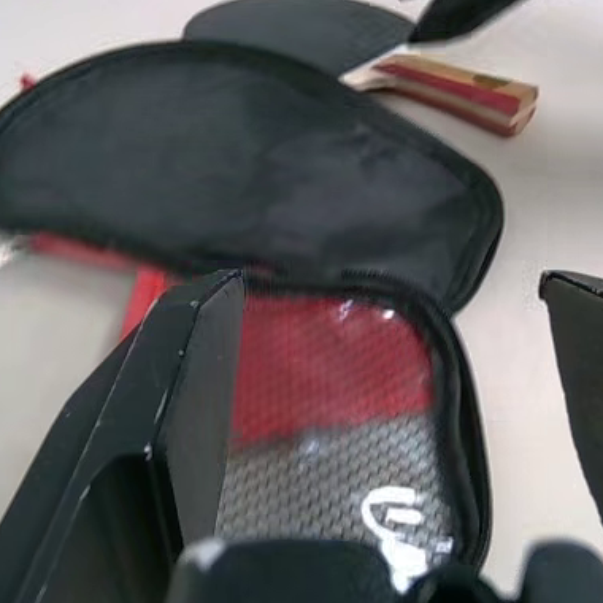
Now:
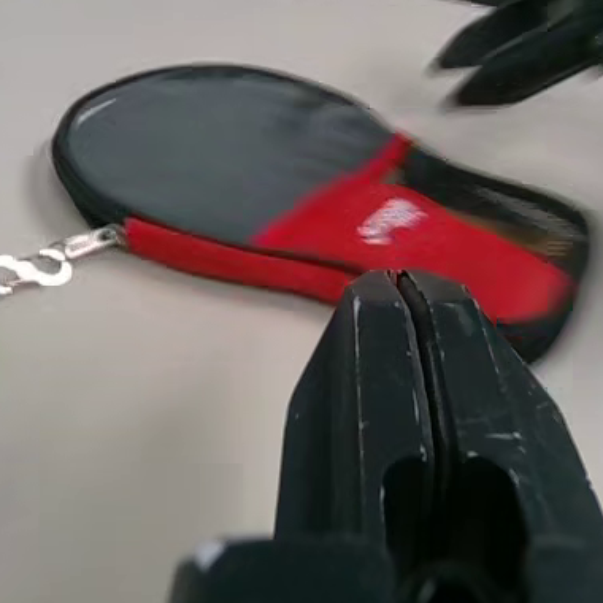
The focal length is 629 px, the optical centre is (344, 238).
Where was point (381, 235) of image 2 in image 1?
moved
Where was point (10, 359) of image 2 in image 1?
out of view
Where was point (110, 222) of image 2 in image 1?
[23, 226]
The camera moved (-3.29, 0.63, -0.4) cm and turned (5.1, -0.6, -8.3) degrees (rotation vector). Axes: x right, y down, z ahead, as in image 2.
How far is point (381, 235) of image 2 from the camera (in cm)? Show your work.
Match in image 1: it moved, so can't triangulate
Depth by eye ≈ 27.8 cm
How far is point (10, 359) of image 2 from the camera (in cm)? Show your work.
Match in image 1: out of view, so can't triangulate
Depth by eye ≈ 22.4 cm
